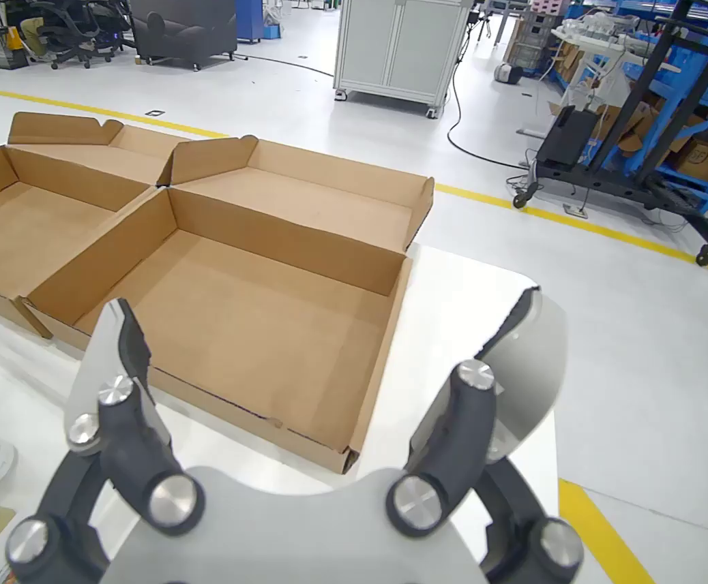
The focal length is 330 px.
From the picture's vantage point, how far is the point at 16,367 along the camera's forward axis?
274 mm

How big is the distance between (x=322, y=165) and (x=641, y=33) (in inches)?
105.86

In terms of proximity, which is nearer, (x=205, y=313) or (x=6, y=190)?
(x=205, y=313)

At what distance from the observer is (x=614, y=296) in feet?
4.783

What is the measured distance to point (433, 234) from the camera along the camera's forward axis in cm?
158.8

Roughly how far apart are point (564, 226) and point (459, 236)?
24.91 inches

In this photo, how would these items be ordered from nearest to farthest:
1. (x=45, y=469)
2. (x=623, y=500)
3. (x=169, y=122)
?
(x=45, y=469) < (x=623, y=500) < (x=169, y=122)

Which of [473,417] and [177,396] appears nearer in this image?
[473,417]

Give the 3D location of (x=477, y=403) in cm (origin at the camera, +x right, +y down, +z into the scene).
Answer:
(2.9, 2.7, 8.3)

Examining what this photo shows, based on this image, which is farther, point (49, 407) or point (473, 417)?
point (49, 407)

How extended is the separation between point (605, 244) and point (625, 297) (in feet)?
1.259

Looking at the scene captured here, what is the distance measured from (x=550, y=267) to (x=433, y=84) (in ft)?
5.860

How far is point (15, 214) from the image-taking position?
40.0 cm

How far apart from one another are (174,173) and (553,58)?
4.929 meters

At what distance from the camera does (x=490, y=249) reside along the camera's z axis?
156.2 cm

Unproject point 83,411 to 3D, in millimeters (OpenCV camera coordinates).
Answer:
(-70, 31, 75)

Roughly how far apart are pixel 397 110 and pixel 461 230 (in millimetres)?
1676

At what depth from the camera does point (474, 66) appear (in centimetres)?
420.2

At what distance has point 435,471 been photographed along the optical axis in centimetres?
7.0

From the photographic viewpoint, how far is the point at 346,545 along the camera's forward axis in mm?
55

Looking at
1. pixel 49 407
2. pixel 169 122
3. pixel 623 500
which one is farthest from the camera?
pixel 169 122

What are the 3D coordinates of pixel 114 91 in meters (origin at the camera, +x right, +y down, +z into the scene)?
(-2.047, -1.726, 2.413)

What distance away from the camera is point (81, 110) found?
207.8cm
